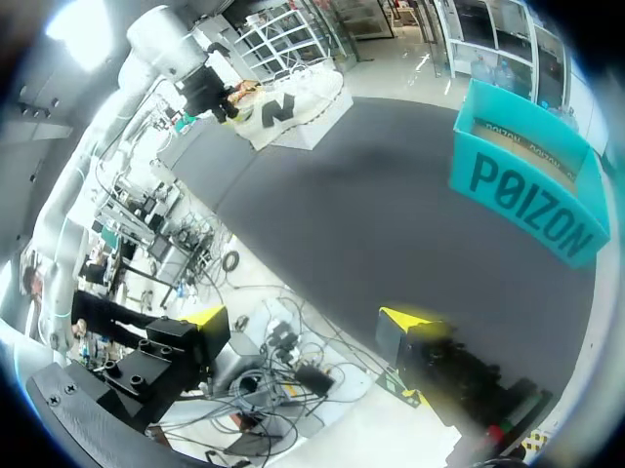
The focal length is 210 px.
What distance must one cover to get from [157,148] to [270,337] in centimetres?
427.1

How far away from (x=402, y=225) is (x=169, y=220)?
8.485ft

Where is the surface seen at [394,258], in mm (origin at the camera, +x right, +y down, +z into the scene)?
(169, 43, 366)

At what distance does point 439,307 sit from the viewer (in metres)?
0.287

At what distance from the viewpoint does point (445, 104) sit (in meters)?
1.439

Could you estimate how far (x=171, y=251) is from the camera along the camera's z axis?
5.594ft

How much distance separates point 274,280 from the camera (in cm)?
140.7

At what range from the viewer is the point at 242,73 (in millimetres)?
3690

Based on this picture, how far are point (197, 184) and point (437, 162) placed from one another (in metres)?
1.038

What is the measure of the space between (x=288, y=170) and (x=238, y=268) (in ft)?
3.948

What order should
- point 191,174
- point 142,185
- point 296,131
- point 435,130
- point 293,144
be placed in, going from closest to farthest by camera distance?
point 435,130
point 296,131
point 293,144
point 191,174
point 142,185

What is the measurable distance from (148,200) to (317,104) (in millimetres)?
3433

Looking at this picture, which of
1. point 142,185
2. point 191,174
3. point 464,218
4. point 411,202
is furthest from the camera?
point 142,185

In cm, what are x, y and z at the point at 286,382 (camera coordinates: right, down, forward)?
(-10.0, 77.8, 89.4)

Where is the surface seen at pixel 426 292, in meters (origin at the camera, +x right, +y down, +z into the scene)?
(0.214, 0.100, 0.311)

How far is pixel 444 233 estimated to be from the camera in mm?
336

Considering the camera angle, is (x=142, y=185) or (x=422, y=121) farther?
(x=142, y=185)

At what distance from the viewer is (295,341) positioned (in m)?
1.001

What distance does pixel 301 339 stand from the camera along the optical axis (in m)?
1.010

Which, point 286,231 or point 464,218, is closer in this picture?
point 464,218

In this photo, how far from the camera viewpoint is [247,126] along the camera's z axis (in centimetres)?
41.7

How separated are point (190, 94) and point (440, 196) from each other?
1.877 feet

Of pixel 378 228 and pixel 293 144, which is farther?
pixel 293 144
